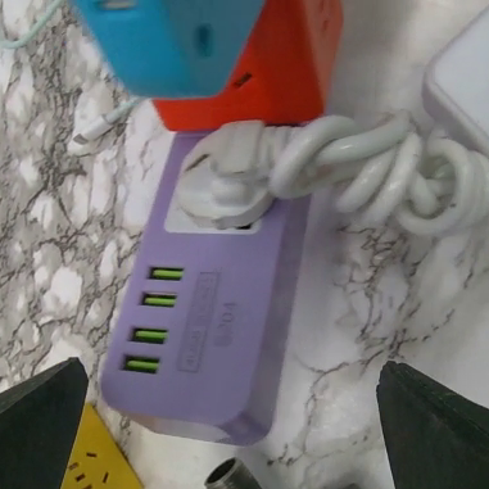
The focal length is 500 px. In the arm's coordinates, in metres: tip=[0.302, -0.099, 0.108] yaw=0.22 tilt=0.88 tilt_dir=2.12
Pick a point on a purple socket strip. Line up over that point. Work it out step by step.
Purple socket strip: pixel (193, 366)
Spot straight below the gripper: (233, 377)
Gap right in the picture ≈ -0.008 m
Gap up in the picture ≈ 0.005 m
Picture right, in the arm's axes = (cos(yaw), sin(yaw)) = (cos(0.22), sin(0.22)) = (0.976, 0.218)
Picture up, in the arm's axes = (-sin(yaw), cos(yaw)) = (-0.218, 0.976)
Move = gap right * picture right + gap up * picture up = -0.008 * (0.976, 0.218) + 0.005 * (-0.218, 0.976) = (-0.009, 0.003) m
Goal = tip + move = (0.302, -0.099) + (-0.009, 0.003) = (0.293, -0.096) m
Distance to move = sqrt((-0.009)^2 + 0.003^2) = 0.009 m
Lined up before the move (within 0.02 m)? 0.009 < 0.02, so yes
